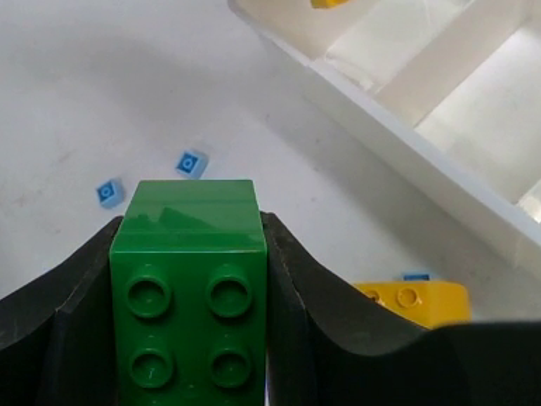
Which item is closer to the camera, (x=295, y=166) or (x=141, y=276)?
(x=141, y=276)

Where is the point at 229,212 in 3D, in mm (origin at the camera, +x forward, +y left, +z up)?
(129, 10, -2)

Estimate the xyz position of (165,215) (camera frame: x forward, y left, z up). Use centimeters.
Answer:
(12.6, 2.4, -0.3)

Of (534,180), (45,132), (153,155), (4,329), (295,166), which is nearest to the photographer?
(4,329)

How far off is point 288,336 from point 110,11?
477 millimetres

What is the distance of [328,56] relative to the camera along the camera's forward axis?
1.260 ft

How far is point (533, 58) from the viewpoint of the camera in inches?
13.02

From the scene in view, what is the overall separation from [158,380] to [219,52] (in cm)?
34.8

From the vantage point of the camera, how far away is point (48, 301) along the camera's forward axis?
8.7 centimetres

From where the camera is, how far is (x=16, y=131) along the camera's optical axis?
476 millimetres

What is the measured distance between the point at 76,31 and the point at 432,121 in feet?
1.12

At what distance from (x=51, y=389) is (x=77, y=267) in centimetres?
3.5

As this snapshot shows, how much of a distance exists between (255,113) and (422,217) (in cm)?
13.7

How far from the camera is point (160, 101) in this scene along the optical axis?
42.7 centimetres

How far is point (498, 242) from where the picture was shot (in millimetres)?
278

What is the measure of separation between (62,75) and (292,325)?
465 millimetres

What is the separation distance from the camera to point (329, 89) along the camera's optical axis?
28.1 cm

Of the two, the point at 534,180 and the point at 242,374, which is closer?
the point at 242,374

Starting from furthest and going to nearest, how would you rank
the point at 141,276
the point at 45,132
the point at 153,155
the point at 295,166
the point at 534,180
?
the point at 45,132 → the point at 153,155 → the point at 295,166 → the point at 534,180 → the point at 141,276

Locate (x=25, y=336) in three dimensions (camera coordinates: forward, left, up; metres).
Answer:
(0.068, 0.030, -0.017)

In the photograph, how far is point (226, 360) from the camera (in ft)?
0.38

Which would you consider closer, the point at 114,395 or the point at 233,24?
the point at 114,395

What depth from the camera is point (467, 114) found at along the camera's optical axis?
0.33m
